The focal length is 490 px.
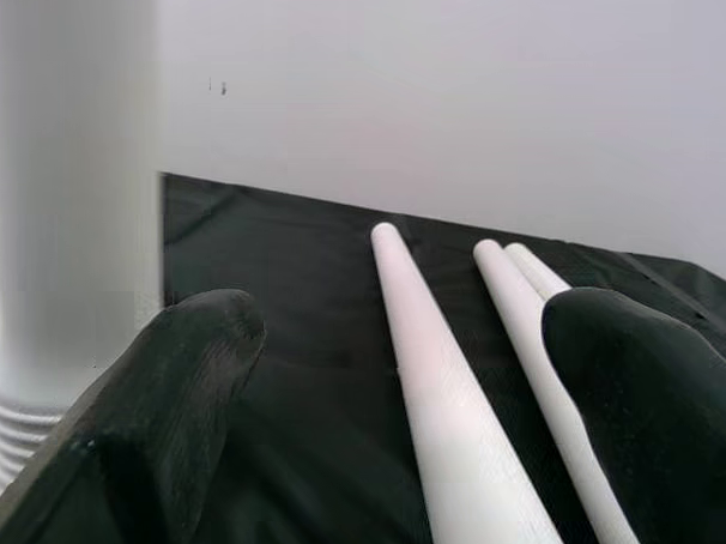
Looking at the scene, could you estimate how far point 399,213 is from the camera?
1.789 feet

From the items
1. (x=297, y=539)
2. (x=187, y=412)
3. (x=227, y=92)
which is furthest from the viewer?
(x=227, y=92)

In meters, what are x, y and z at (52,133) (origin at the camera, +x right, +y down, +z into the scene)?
(-0.074, -0.033, 0.113)

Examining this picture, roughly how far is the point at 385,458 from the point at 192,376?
16.7cm

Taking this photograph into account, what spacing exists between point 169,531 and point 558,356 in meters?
0.072

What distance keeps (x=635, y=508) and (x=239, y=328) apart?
0.068 meters

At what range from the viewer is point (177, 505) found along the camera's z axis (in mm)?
64

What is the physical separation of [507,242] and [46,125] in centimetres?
48.9

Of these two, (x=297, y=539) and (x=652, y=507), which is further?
(x=297, y=539)

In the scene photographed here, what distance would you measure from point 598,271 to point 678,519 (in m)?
0.522

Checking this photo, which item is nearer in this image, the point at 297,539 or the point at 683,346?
the point at 683,346

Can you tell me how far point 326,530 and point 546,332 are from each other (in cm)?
12.7

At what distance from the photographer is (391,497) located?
0.197m

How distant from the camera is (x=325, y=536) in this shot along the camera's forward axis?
17.7 cm

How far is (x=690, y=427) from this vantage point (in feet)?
0.205

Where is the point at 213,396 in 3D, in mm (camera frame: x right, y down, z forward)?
(-23, 19, 73)

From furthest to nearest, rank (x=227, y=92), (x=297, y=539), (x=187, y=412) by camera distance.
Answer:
(x=227, y=92)
(x=297, y=539)
(x=187, y=412)

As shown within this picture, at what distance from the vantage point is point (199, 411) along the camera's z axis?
2.68 inches

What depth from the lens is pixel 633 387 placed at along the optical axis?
0.072 meters

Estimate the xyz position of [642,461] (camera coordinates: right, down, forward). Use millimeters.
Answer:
(40, 27, 69)

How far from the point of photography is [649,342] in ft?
0.233

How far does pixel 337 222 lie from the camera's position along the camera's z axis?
50.5 cm

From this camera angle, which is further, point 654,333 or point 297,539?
point 297,539
